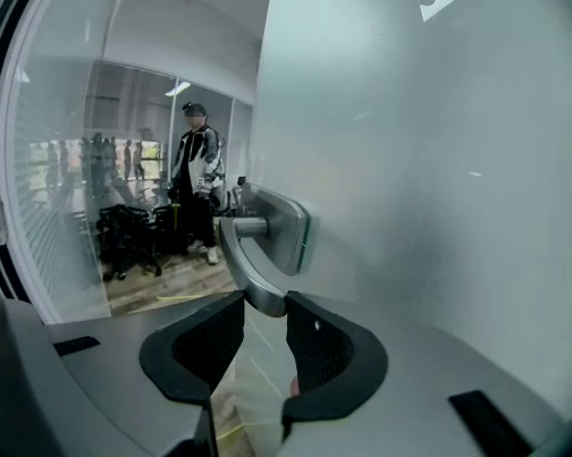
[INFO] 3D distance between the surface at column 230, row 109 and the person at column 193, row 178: 2.2 m.
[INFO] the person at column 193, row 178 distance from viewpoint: 1.3 m.
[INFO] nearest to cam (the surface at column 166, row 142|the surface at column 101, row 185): The surface at column 101, row 185.
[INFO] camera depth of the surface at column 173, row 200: 1.5 m.
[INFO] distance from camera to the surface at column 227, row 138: 2.7 m.
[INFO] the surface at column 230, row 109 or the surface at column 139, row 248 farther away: The surface at column 230, row 109.
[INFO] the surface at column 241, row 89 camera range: 2.5 m.
